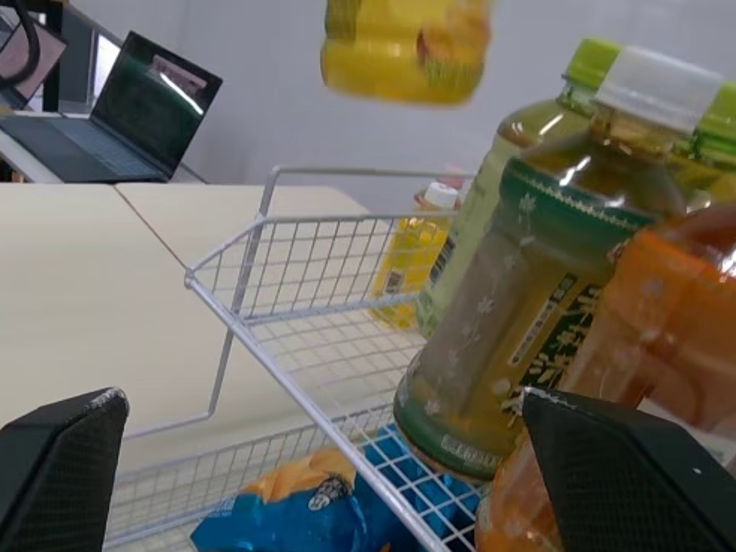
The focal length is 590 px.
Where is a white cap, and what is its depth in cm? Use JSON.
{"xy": [654, 87], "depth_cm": 15.7}
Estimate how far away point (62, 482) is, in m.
0.07
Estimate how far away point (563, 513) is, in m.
0.09
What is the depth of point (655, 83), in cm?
15.7
